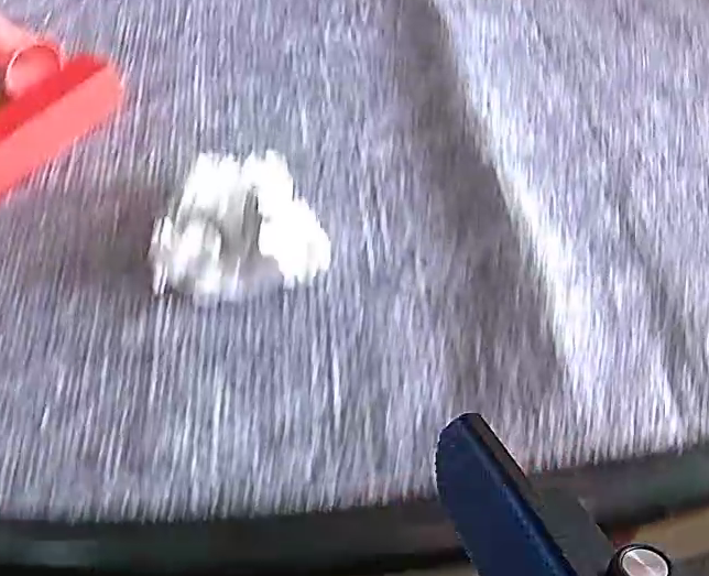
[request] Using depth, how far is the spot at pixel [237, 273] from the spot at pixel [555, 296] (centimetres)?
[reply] Approximately 9.4 cm.
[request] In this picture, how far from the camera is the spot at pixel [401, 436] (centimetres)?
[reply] It's about 17.4 cm away.
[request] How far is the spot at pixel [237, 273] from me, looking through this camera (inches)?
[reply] Close to 7.7 in.
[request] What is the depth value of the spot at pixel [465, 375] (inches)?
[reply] Approximately 7.2 in.
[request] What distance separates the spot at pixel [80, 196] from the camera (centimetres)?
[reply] Somewhere near 22.4 cm.
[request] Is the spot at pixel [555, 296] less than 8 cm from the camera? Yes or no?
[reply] no
